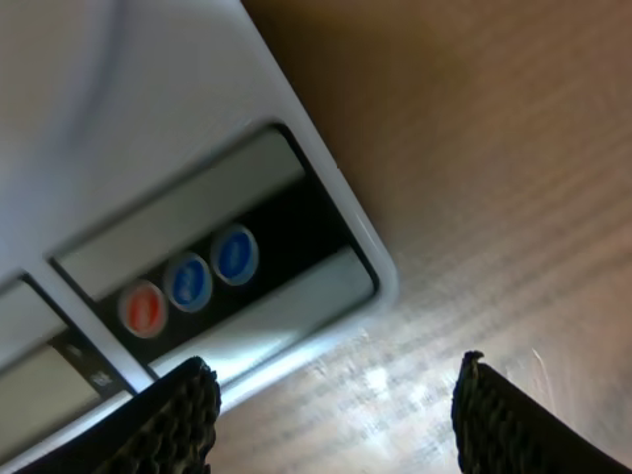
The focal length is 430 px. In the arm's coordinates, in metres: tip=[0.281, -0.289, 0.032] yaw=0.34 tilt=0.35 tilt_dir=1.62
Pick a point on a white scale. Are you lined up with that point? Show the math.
White scale: at (145, 235)
Going straight down, the gripper lands at: (327, 344)
Offset right in the image ≈ -0.046 m
Offset up in the image ≈ 0.032 m
Image right, in the arm's axes = (cos(yaw), sin(yaw)) = (cos(0.34), sin(0.34)) = (0.943, 0.333)
Image up, in the arm's axes = (-sin(yaw), cos(yaw)) = (-0.333, 0.943)
Move = offset right × image right + offset up × image up = -0.046 × (0.943, 0.333) + 0.032 × (-0.333, 0.943) = (-0.054, 0.015) m
New position = tip + move = (0.281, -0.289) + (-0.054, 0.015) = (0.227, -0.274) m
Distance to move = √((-0.054)² + 0.015²) = 0.056 m
Lined up (within 0.02 m)? 0.056 ≥ 0.02, so no
